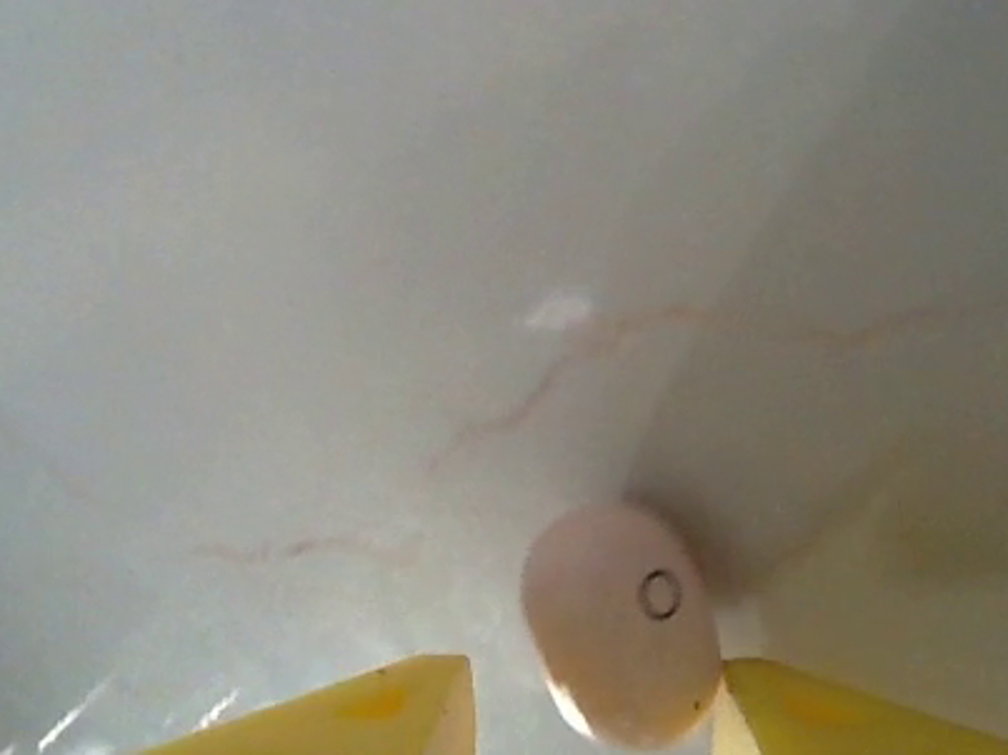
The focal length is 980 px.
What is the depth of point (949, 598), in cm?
7.9
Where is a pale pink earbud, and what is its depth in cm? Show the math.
Location: (616, 598)
Edges: (583, 508), (662, 742)
Apparent span = sqrt((662 - 583)^2 + (742 - 508)^2) = 247 px
True span ≈ 2.1 cm
Depth = focal length * true span / apparent span = 980 * 2.1 / 247 = 8.3 cm
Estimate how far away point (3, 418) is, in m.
0.142
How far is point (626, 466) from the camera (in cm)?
8.8
